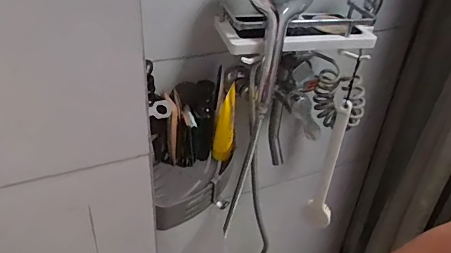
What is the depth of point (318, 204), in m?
0.82
